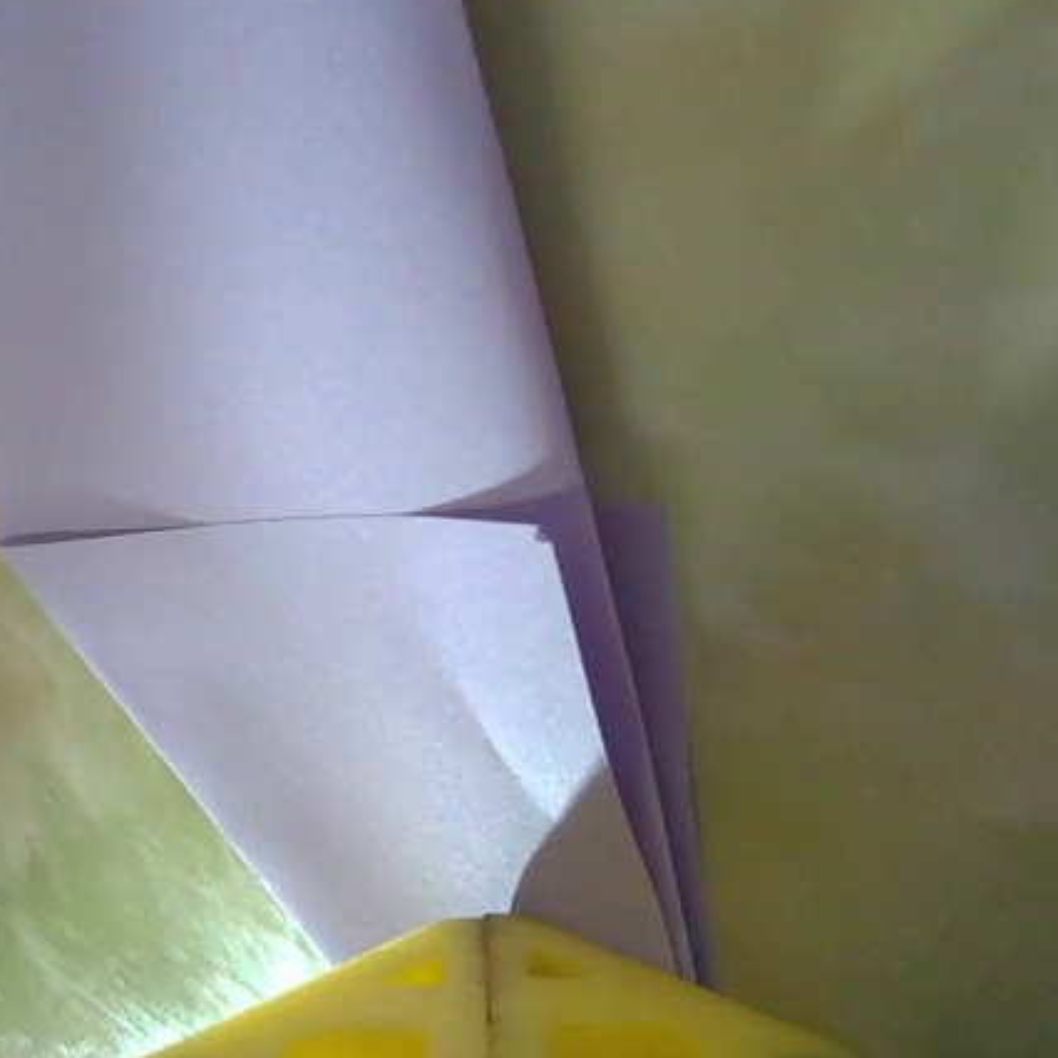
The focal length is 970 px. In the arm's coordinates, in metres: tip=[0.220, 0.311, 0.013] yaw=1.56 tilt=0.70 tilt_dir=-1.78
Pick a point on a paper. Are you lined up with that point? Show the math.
Paper: at (217, 217)
Going straight down, the gripper lands at: (500, 952)
Gap right in the image ≈ -0.027 m
Gap up in the image ≈ 0.069 m
Image right, in the arm's axes = (cos(yaw), sin(yaw)) = (cos(1.56), sin(1.56)) = (0.011, 1.000)
Image up, in the arm's axes = (-sin(yaw), cos(yaw)) = (-1.000, 0.011)
Move = gap right × image right + gap up × image up = -0.027 × (0.011, 1.000) + 0.069 × (-1.000, 0.011) = (-0.069, -0.026) m
Target = tip + move = (0.220, 0.311) + (-0.069, -0.026) = (0.151, 0.285) m
Distance to move = √((-0.069)² + (-0.026)²) = 0.074 m
Lined up (within 0.02 m)? 0.074 ≥ 0.02, so no
